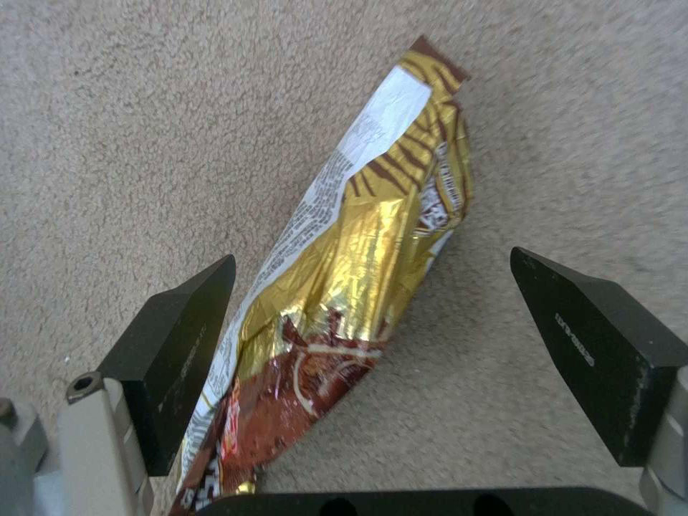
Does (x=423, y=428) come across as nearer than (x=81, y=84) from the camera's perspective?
Yes

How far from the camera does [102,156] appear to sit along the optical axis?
189mm

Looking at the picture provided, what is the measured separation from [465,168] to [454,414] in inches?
3.03

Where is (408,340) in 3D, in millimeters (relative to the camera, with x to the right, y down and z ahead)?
(28, 26, 150)

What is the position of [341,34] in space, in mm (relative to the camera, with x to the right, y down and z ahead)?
(-1, -83, 171)

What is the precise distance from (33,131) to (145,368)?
196mm

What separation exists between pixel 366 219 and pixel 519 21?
0.115 metres

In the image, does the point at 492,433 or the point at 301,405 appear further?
the point at 492,433

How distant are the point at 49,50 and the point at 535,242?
0.272 m

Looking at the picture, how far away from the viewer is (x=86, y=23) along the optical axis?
197 mm

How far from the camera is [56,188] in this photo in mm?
192

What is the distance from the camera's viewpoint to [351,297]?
0.098 metres

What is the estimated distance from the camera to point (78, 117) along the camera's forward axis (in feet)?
0.635

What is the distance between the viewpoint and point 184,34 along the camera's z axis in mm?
185

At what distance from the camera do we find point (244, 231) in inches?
6.75

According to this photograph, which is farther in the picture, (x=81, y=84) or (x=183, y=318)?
(x=81, y=84)

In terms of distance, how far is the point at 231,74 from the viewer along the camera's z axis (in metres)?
0.179

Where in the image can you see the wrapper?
[358,287]
